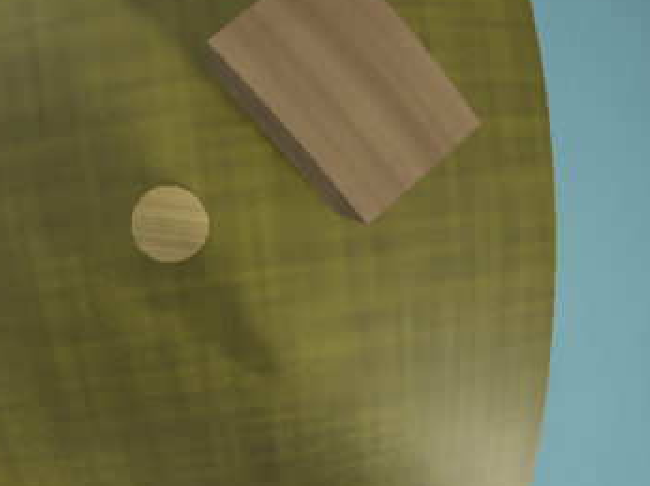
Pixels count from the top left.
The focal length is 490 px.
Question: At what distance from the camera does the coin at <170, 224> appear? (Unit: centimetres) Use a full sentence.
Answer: The picture puts the coin at <170, 224> at a depth of 11.3 centimeters.

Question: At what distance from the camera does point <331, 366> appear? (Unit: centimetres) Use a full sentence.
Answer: The picture puts point <331, 366> at a depth of 12.9 centimeters.

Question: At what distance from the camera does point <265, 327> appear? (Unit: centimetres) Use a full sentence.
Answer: The picture puts point <265, 327> at a depth of 12.4 centimeters.

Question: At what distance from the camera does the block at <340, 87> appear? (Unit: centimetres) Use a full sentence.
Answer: The picture puts the block at <340, 87> at a depth of 9.2 centimeters.

